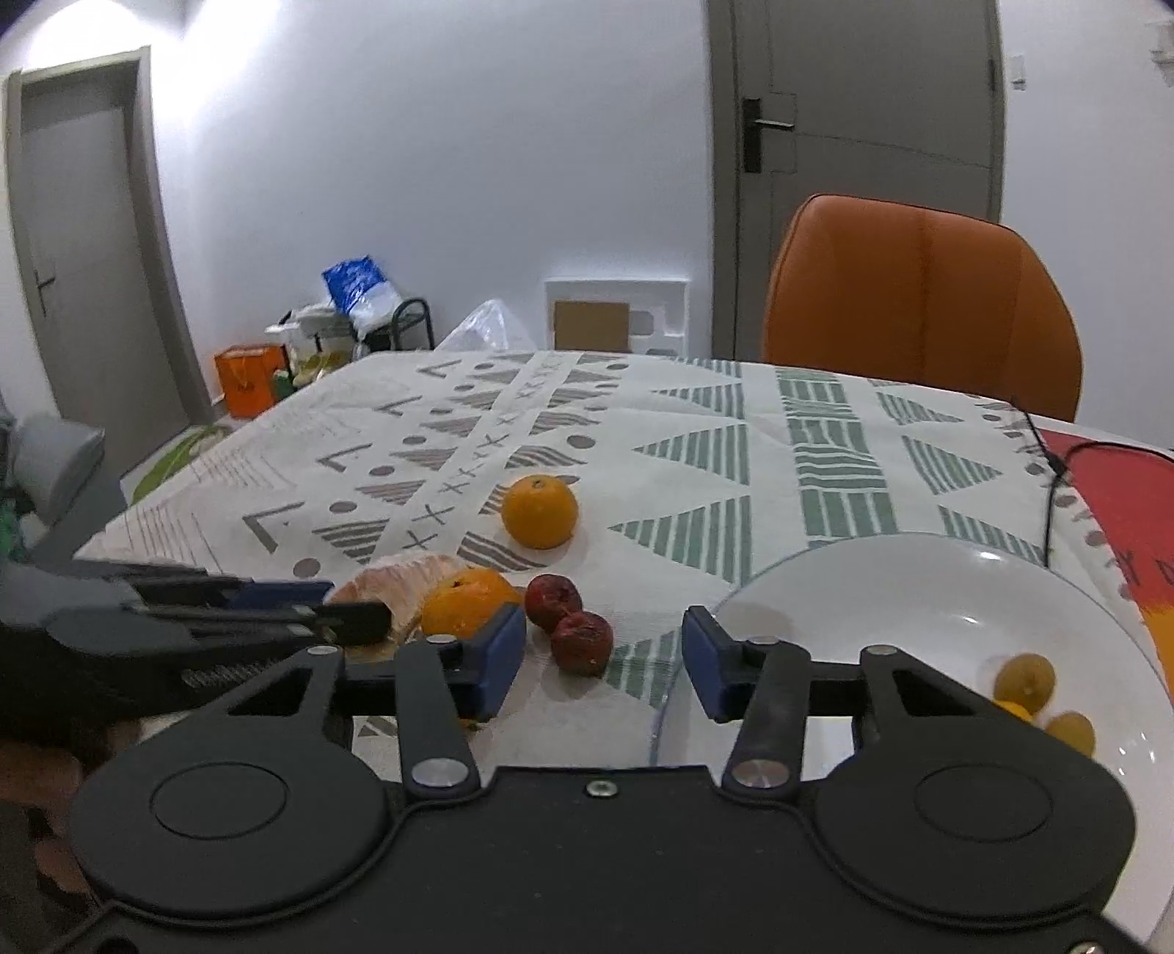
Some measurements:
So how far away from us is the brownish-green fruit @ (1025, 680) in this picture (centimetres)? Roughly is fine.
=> 15 cm
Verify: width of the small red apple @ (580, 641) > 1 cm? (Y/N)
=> Y
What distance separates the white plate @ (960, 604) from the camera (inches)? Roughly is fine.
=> 8 in
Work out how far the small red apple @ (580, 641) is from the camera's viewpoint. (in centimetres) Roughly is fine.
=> 20 cm
